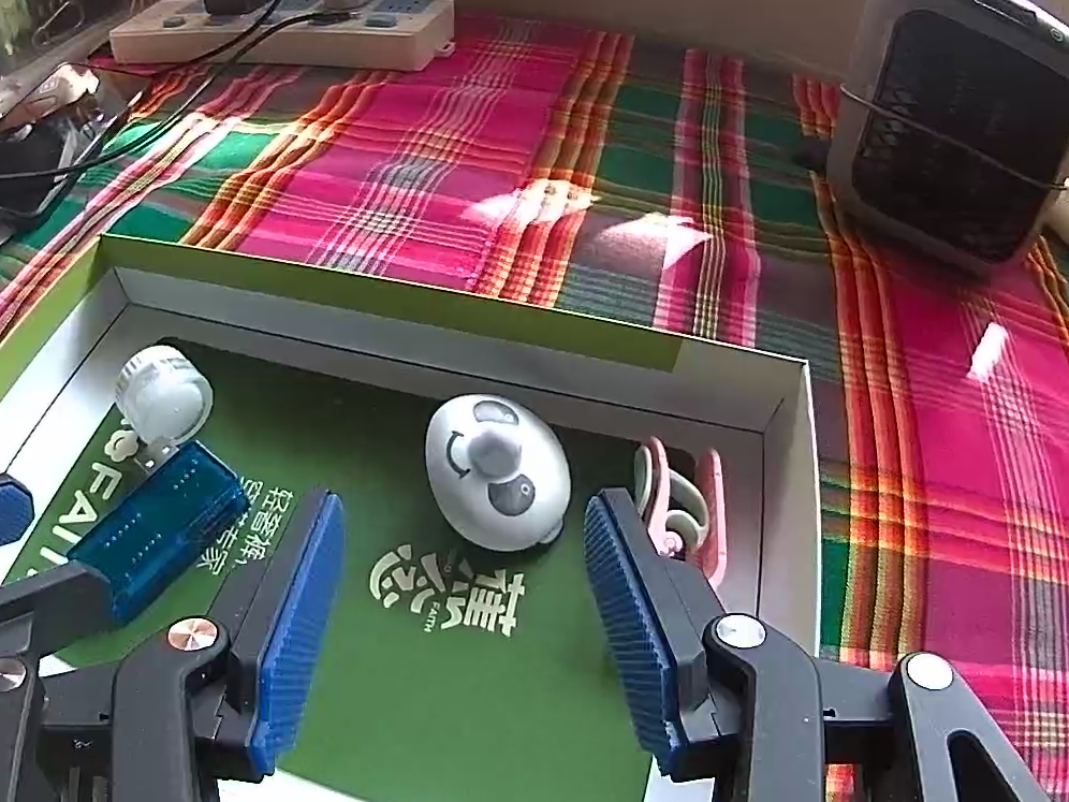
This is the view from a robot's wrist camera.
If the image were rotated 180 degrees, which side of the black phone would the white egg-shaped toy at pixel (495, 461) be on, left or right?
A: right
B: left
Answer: B
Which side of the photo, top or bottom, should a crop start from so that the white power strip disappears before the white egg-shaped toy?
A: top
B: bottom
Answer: A
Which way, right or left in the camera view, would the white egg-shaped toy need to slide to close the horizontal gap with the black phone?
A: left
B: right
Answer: A
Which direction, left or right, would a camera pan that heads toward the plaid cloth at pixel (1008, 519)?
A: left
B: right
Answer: B
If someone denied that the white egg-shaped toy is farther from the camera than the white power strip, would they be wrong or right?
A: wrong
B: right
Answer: B
